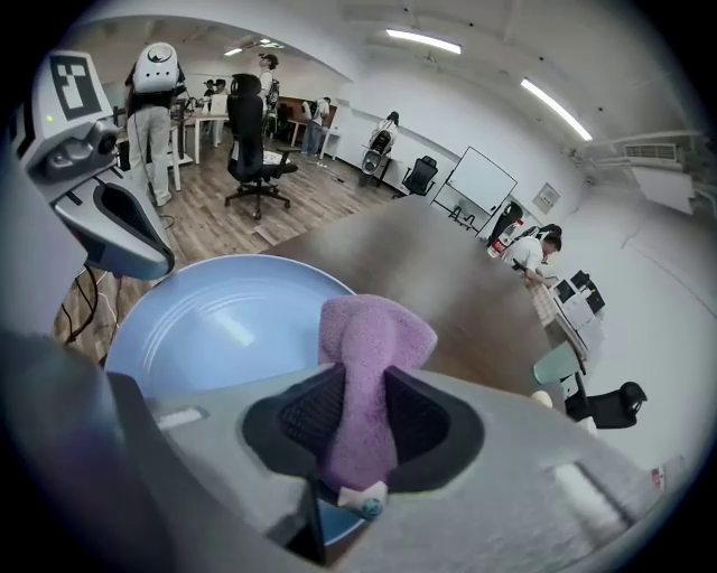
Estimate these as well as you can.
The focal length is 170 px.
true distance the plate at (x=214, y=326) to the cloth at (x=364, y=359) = 0.146 m
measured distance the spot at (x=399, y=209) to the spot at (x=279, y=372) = 0.591 m
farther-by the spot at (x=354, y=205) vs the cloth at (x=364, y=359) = 2.390 m
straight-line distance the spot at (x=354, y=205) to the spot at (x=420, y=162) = 2.106 m
